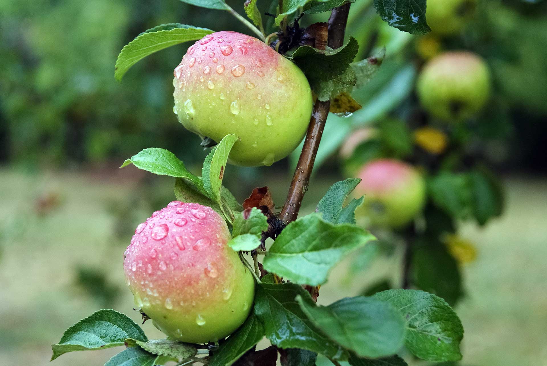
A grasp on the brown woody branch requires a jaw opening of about 0.008 m.
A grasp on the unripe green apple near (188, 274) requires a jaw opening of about 0.068 m.
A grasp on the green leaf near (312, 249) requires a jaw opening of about 0.030 m.
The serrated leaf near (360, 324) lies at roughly 0.323 m from the camera.
